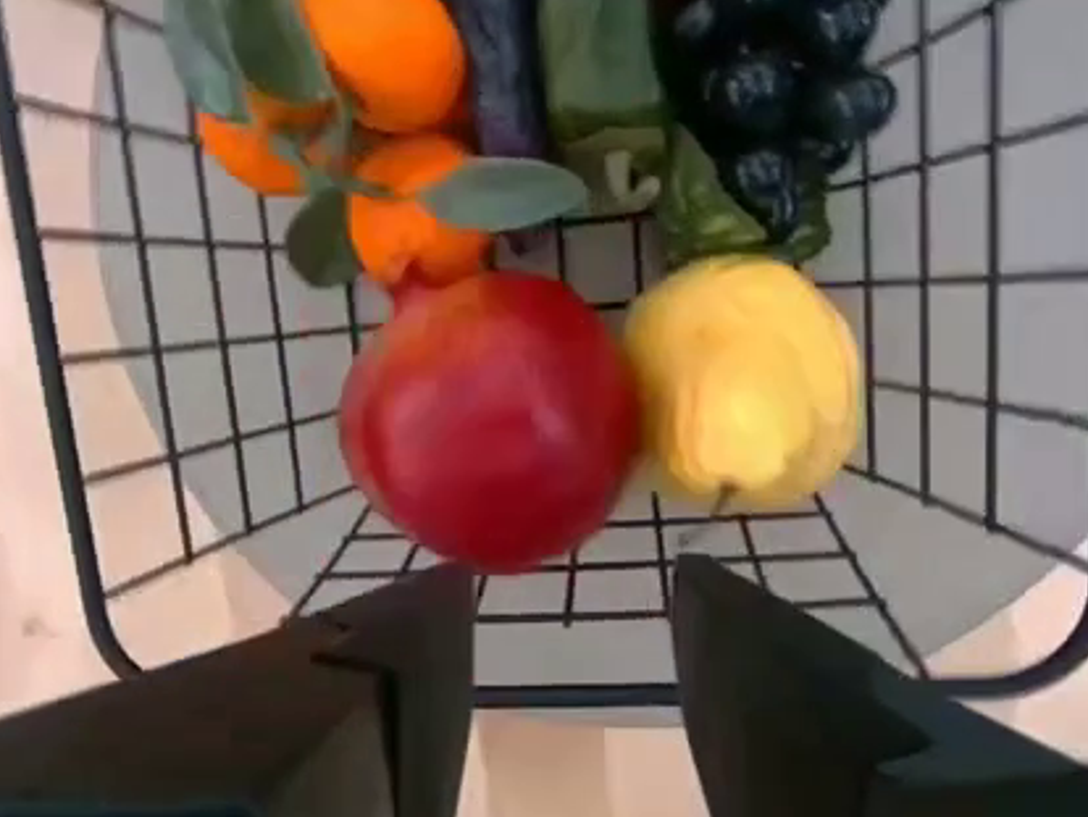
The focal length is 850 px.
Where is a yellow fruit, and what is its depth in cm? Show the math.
Pixel: (742, 382)
Opposite edges: (722, 259), (776, 505)
Span in the image = √((776 - 722)² + (505 - 259)²) = 252 px
Actual span ≈ 6.1 cm
Distance = focal length × actual span / span in the image = 850 × 6.1 / 252 = 20.6 cm
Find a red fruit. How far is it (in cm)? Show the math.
Pixel: (484, 413)
Opposite edges: (408, 532), (586, 304)
Span in the image = √((586 - 408)² + (532 - 304)²) = 289 px
Actual span ≈ 7.1 cm
Distance = focal length × actual span / span in the image = 850 × 7.1 / 289 = 20.9 cm
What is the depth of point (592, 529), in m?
0.215
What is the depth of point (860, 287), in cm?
25.3
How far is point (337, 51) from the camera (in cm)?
18.6
